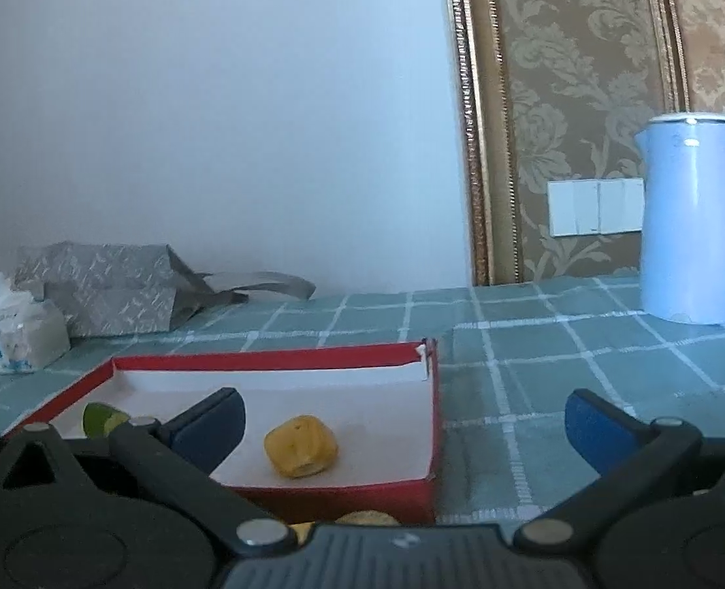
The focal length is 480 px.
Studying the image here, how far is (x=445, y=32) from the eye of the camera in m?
0.778

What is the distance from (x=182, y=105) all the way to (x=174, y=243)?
0.276m

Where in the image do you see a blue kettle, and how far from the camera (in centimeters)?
(704, 219), 43.3 centimeters

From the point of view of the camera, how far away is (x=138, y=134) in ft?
2.914

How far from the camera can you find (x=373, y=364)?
421 millimetres

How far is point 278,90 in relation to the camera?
0.838 meters

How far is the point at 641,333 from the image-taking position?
452 mm

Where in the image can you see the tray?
[420,490]

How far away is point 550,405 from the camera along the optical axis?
0.351m

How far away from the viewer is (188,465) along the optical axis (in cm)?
7.5

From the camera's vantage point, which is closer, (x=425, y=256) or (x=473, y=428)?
(x=473, y=428)

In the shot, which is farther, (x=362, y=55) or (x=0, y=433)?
(x=362, y=55)

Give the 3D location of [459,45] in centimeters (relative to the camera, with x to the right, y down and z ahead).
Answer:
(14.9, -39.6, 69.3)

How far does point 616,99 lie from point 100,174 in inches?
40.06

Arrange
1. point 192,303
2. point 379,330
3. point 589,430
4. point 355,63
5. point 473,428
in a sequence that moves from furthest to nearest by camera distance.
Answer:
point 355,63 → point 192,303 → point 379,330 → point 473,428 → point 589,430

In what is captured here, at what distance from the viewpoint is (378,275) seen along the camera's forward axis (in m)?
0.895

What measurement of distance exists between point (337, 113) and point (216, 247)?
343 mm

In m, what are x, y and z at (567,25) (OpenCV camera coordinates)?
(0.334, -0.448, 0.671)

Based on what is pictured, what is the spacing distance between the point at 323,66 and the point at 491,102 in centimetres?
31.7
